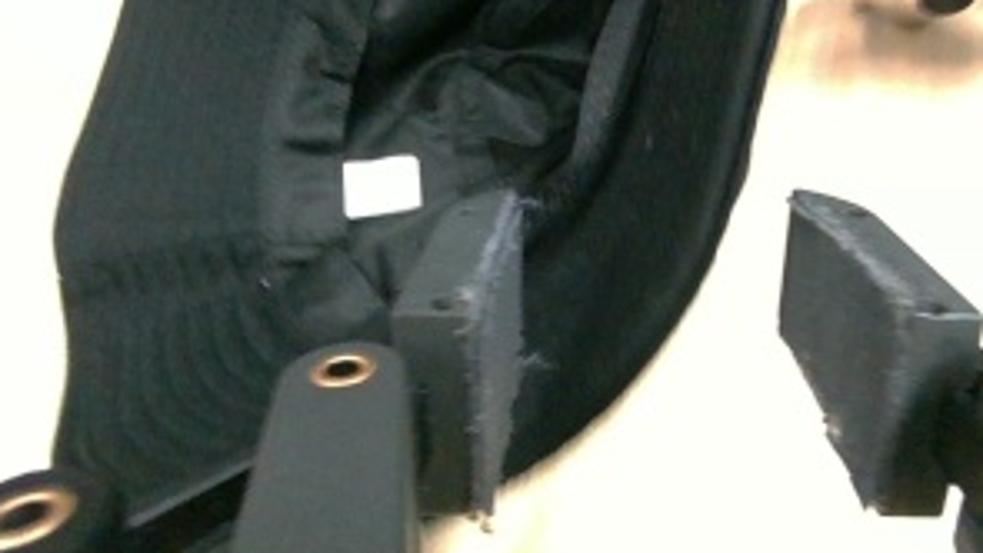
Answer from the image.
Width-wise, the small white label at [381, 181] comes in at 2.9 cm.
